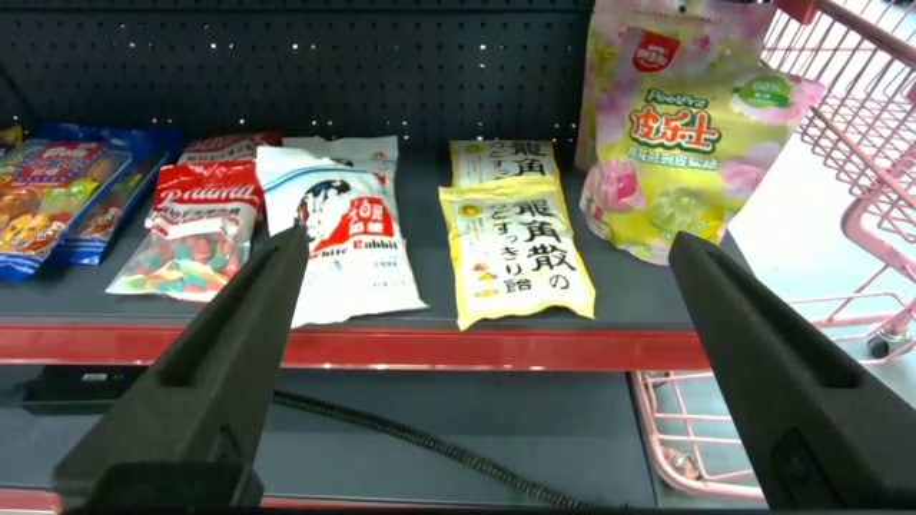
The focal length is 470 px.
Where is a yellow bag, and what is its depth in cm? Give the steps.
Location: (517, 262)
Edges: (453, 261), (573, 244)
Size in pixels = sqrt((573 - 453)**2 + (261 - 244)**2) = 121 px
True size ~ 10.3 cm
Distance = focal length * true size / size in pixels = 470 * 10.3 / 121 = 40.0 cm
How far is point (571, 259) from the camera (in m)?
0.392
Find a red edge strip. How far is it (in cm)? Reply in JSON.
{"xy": [580, 351], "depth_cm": 37.3}
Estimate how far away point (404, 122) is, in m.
0.516
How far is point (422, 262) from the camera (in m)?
0.411
